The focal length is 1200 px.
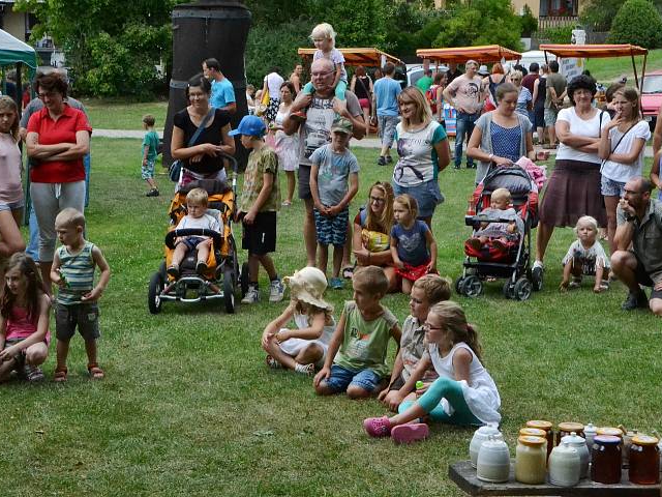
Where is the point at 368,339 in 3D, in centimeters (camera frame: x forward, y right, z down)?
(735, 23, 55)

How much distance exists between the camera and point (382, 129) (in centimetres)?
2147

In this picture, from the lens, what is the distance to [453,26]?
162 feet

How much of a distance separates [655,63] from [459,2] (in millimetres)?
11307

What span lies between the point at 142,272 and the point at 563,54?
18.2 metres

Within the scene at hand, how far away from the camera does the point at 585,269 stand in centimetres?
1084

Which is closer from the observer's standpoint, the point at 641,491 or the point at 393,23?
the point at 641,491

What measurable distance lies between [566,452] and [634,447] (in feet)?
0.98

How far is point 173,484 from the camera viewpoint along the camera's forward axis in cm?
582

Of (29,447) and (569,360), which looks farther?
(569,360)

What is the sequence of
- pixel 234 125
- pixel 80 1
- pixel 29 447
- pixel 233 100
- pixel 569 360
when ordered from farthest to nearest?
1. pixel 80 1
2. pixel 234 125
3. pixel 233 100
4. pixel 569 360
5. pixel 29 447

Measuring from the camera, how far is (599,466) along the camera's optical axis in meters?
5.28

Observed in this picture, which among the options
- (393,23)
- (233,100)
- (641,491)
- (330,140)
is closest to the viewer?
(641,491)

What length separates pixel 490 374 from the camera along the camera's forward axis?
7.86m

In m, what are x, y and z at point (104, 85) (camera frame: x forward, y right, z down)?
(40.17, -7.56, -5.45)

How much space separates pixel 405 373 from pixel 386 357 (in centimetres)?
97

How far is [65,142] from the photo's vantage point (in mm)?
9207

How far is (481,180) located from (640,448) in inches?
242

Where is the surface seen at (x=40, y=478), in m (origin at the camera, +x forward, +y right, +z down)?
(5.91, -1.43, 1.13)

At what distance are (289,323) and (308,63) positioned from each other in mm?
30094

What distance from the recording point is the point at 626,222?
31.7 ft

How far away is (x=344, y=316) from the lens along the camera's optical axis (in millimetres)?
7391

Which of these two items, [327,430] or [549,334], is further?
[549,334]
